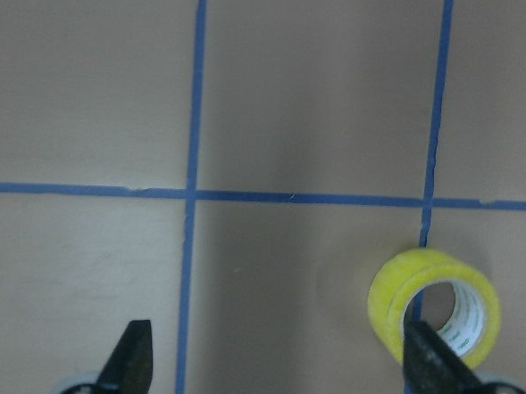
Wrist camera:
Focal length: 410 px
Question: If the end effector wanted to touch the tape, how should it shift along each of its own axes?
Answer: right: 20.8 centimeters; down: 11.5 centimeters; forward: 23.3 centimeters

